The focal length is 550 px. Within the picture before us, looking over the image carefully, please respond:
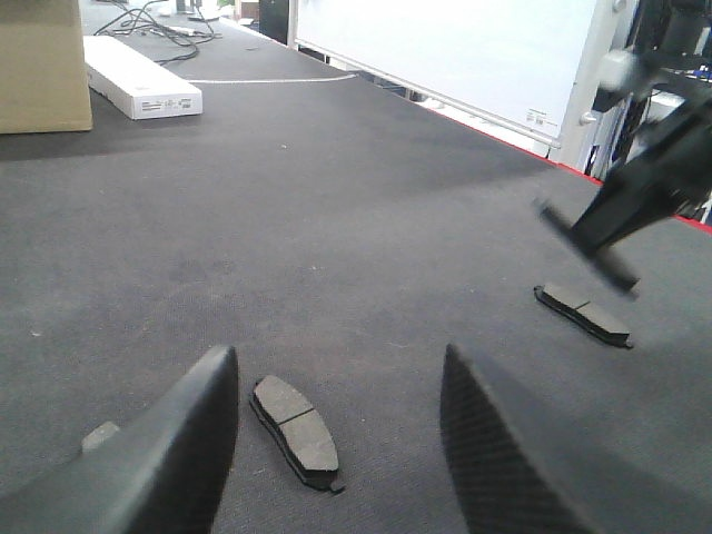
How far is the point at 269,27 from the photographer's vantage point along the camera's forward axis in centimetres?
232.1

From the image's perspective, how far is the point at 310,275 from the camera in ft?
2.00

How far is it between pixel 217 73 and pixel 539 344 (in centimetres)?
115.8

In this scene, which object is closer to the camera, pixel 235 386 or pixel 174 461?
pixel 174 461

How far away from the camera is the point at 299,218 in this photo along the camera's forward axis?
735 millimetres

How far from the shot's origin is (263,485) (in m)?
0.37

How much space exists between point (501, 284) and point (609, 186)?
256 mm

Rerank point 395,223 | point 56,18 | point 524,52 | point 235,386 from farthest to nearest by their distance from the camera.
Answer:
point 524,52 > point 56,18 > point 395,223 > point 235,386

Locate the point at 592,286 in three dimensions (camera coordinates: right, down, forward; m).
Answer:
(0.301, 0.052, 0.652)

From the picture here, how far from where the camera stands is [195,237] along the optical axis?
65.9 cm

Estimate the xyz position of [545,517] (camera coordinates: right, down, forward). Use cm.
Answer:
(2.6, 3.5, 7.0)

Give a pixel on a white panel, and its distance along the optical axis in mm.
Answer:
(444, 56), 1322 mm

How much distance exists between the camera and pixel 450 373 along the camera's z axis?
11.4 centimetres

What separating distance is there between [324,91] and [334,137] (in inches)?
14.32

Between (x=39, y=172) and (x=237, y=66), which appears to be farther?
(x=237, y=66)

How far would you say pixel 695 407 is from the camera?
0.48 metres

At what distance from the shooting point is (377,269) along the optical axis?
63.7cm

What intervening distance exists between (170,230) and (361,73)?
1129mm
